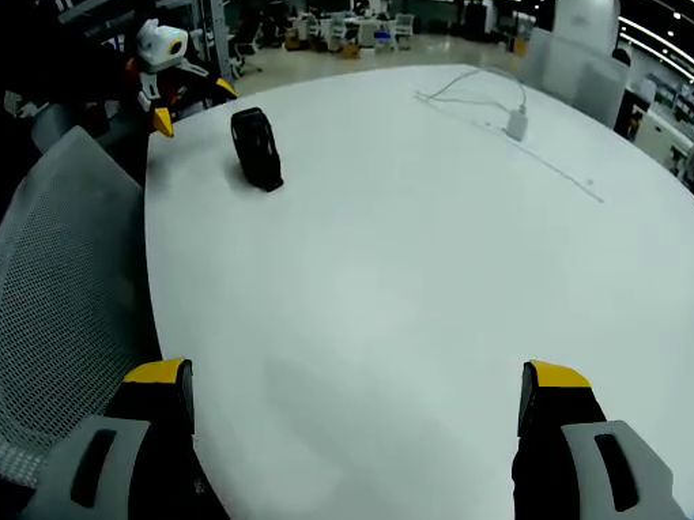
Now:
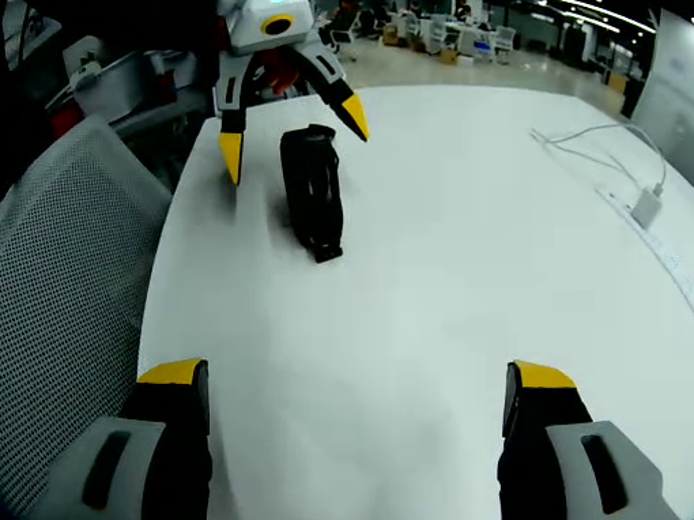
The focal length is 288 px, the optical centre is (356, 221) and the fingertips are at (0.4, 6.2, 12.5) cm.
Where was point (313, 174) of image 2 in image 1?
[259, 132]
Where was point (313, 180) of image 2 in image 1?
[260, 135]
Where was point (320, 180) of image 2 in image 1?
[263, 136]
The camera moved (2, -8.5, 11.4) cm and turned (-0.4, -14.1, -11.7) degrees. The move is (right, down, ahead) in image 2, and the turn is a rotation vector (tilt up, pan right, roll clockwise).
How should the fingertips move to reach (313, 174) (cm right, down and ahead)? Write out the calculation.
Same point in image 1: (259, 132)
Lens distortion: too large to triangulate
Depth: about 22.1 cm
Right of the camera = (x - centre x) * depth / focal length = (313 - 356) * 22.1 / 288 = -3.3 cm
Down from the camera = (y - centre y) * depth / focal length = (174 - 221) * 22.1 / 288 = -3.6 cm
Offset = (right, down, depth) - fingertips = (-3.3, -3.6, 22.1) - (0.4, 6.2, 12.5) = (-3.7, -9.8, 9.6) cm
If I closed now, would that point be between the fingertips? no
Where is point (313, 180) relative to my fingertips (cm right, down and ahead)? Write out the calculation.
Same point in image 1: (260, 135)
Lens distortion: too large to triangulate
Depth: about 22.2 cm
Right of the camera = (x - centre x) * depth / focal length = (313 - 356) * 22.2 / 288 = -3.3 cm
Down from the camera = (y - centre y) * depth / focal length = (180 - 221) * 22.2 / 288 = -3.2 cm
Offset = (right, down, depth) - fingertips = (-3.3, -3.2, 22.2) - (0.4, 6.2, 12.5) = (-3.7, -9.4, 9.7) cm
If I closed now, would that point be between the fingertips? no
